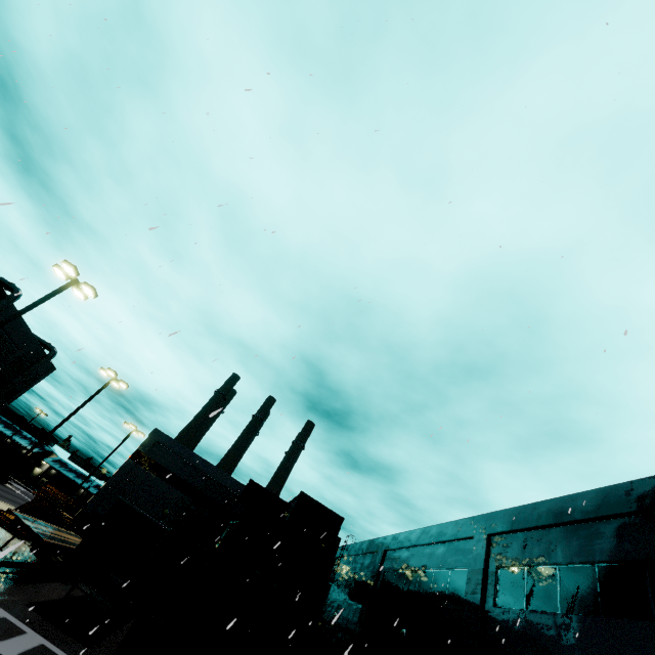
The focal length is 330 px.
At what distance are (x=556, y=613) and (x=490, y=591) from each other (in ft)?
10.8

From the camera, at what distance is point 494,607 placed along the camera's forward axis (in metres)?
13.0

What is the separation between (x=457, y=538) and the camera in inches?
670

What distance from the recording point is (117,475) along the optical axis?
30344 mm

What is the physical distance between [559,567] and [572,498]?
7.88 feet

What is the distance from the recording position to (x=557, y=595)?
11219 mm

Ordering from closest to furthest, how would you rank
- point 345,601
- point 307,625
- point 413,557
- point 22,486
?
1. point 307,625
2. point 413,557
3. point 345,601
4. point 22,486

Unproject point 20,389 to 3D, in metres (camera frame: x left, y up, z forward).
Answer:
(46.88, -9.47, 50.09)

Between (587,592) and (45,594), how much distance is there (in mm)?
20926

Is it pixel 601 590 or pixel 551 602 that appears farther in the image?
pixel 551 602

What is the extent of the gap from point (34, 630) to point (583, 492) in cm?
1884

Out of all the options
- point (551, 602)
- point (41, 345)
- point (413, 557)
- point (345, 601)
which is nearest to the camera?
point (551, 602)

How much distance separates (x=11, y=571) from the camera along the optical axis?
13703 millimetres

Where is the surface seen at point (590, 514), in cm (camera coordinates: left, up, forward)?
(-912, -649, 1138)

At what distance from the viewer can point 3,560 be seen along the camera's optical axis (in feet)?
43.9

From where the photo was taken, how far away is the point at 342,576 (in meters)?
28.2

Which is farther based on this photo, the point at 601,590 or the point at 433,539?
the point at 433,539

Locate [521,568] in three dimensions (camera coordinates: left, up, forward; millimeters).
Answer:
(-7726, -9602, 13047)

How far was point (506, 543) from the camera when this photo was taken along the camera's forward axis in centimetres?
1424

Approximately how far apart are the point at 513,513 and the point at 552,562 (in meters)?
2.66

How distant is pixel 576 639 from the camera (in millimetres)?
9867

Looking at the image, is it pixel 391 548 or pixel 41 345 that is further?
pixel 41 345

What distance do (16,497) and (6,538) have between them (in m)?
35.1
